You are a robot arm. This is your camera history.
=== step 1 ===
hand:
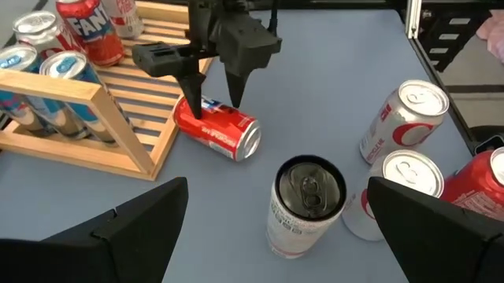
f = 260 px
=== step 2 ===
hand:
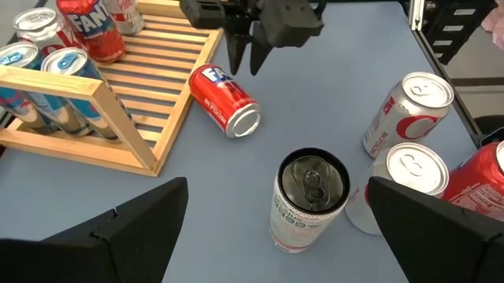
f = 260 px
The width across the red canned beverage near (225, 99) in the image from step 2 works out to 6.0 cm.
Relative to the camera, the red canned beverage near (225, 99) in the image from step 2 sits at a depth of 35.0 cm.
